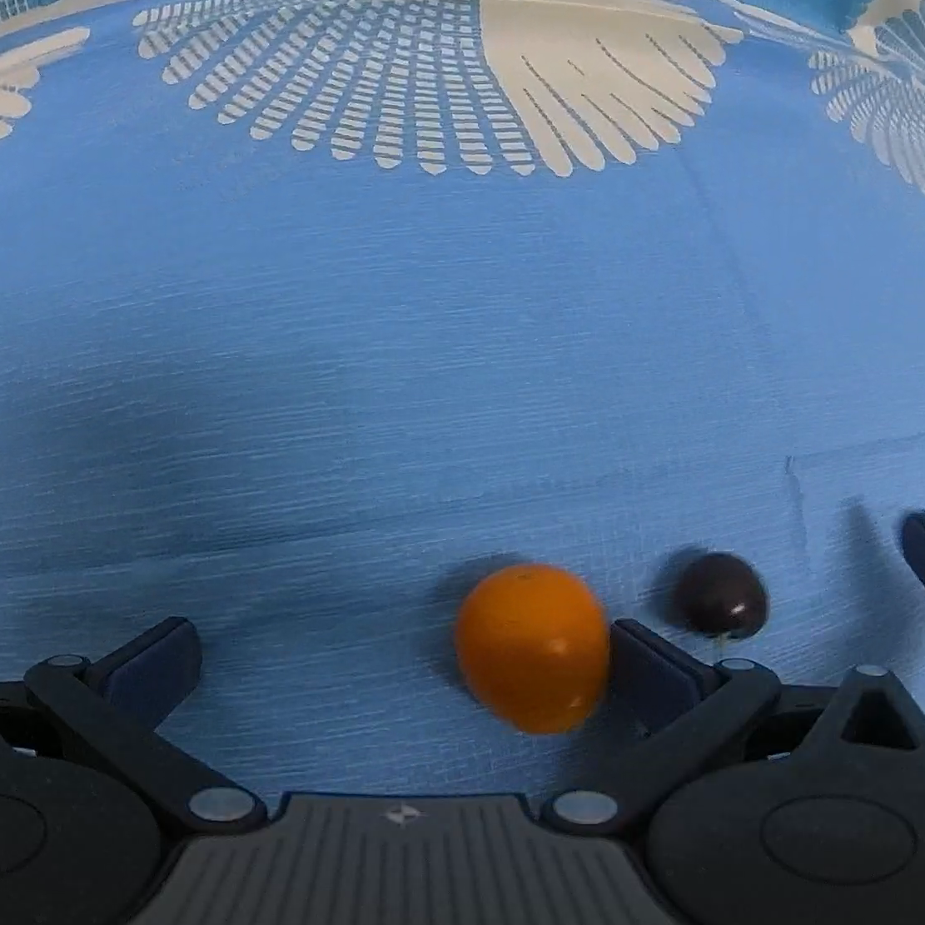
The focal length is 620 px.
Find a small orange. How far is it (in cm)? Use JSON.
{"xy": [533, 630], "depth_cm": 12.8}
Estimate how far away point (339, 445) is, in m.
0.16
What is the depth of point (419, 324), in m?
0.17
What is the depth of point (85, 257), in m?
0.17
